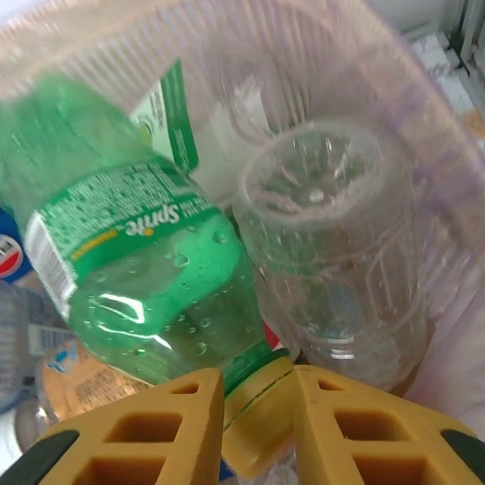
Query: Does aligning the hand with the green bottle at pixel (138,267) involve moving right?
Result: No.
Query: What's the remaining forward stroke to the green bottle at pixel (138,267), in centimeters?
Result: 2.5 centimeters.
